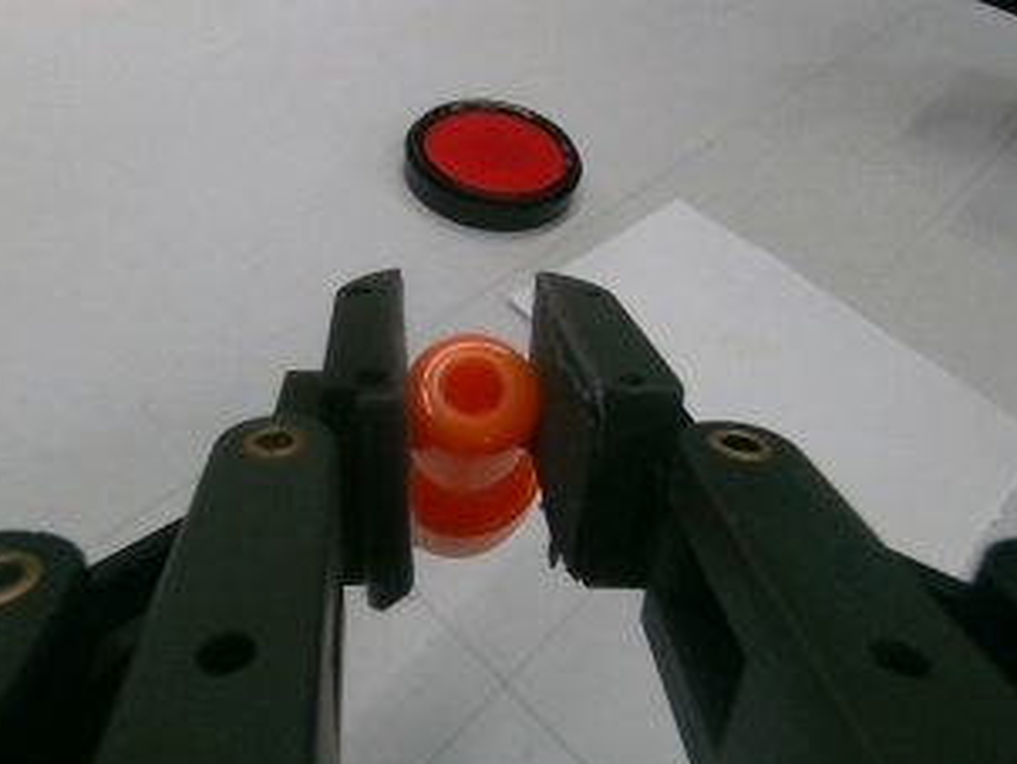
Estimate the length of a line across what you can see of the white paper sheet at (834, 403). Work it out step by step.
Actual span: about 15.0 cm
Edge pixels: (600, 247), (997, 512)
Span in pixels = sqrt((997 - 600)^2 + (512 - 247)^2) = 477 px
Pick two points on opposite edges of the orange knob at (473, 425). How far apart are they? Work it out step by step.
Actual span: about 3.4 cm
Edge pixels: (473, 334), (473, 553)
Span in pixels = 553 - 334 = 219 px
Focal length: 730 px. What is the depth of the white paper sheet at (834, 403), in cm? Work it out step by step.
Depth = focal length * actual span / span in pixels = 730 * 15.0 / 477 = 23.0 cm
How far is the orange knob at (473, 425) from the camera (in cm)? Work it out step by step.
Depth = focal length * actual span / span in pixels = 730 * 3.4 / 219 = 11.3 cm
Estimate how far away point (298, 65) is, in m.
0.325
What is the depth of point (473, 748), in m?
0.159
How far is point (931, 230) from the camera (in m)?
0.305
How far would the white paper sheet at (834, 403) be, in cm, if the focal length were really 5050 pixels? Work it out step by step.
Depth = focal length * actual span / span in pixels = 5050 * 15.0 / 477 = 158.8 cm
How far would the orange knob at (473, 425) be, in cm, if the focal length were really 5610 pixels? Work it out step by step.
Depth = focal length * actual span / span in pixels = 5610 * 3.4 / 219 = 87.1 cm
